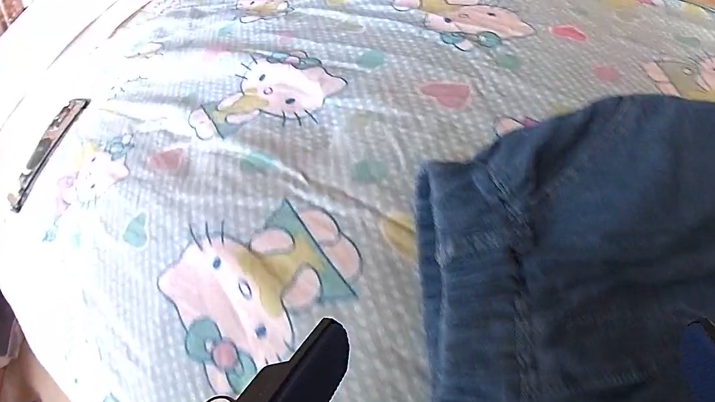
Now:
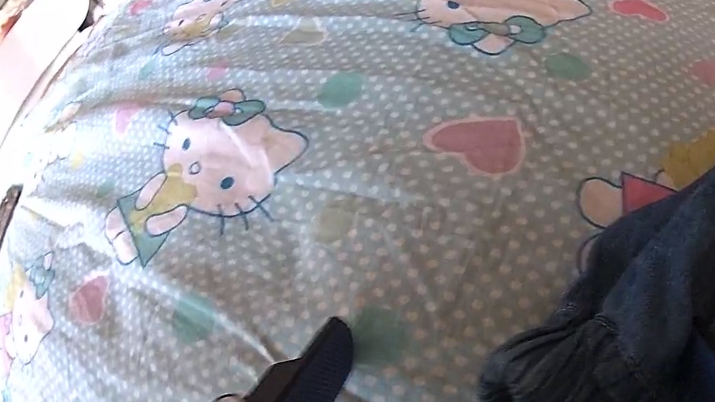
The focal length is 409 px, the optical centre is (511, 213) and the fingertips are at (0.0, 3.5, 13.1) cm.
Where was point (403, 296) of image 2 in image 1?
[389, 156]
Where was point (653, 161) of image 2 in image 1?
[546, 113]
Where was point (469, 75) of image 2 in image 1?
[448, 60]
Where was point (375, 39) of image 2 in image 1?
[396, 34]
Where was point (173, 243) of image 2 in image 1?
[248, 127]
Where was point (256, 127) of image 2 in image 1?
[315, 72]
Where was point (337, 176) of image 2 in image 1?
[363, 101]
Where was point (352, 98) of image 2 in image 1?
[377, 65]
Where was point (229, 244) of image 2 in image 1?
[287, 131]
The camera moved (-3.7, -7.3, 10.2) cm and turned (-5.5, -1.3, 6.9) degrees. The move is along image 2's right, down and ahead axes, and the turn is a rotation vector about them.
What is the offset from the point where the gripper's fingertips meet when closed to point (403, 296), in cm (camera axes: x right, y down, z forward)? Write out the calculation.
Same point in image 1: (389, 156)
Lens distortion: small
Without the rotation = (389, 156) rotated by (5.5, 1.3, -6.9) degrees = (389, 131)
Parallax in y = 131 - 296 = -165 px
Pixels from centre = 131 - 213 = -82 px
Depth = (focal length * move down - pixels from centre * move ahead) / parallax = (409 * (-7.3) - (-82) * 10.2) / (-165) = (-2985.7 - (-836.4)) / (-165) = -2149.3 / (-165) = 13.0 cm
Right of the camera ≈ -3.6 cm
Down from the camera ≈ 2.7 cm
Offset = (right, down, depth) - fingertips = (-3.6, 2.7, 13.0) - (0.0, 3.5, 13.1) = (-3.6, -0.8, -0.1) cm
Between the fingers? maybe
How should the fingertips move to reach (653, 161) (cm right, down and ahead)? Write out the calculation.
Same point in image 1: (546, 113)
Lens distortion: small
Without the rotation = (546, 113) rotated by (5.5, 1.3, -6.9) degrees = (541, 66)
Parallax in x = 541 - 653 = -112 px
Pixels from centre = 541 - 511 = 30 px
Depth = (focal length * move right - pixels from centre * move ahead) / parallax = (409 * (-3.7) - 30 * 10.2) / (-112) = (-1513.3 - 306) / (-112) = -1819.3 / (-112) = 16.2 cm
Right of the camera ≈ 5.9 cm
Down from the camera ≈ -2.2 cm
Offset = (right, down, depth) - fingertips = (5.9, -2.2, 16.2) - (0.0, 3.5, 13.1) = (5.9, -5.7, 3.1) cm
Between the fingers? no
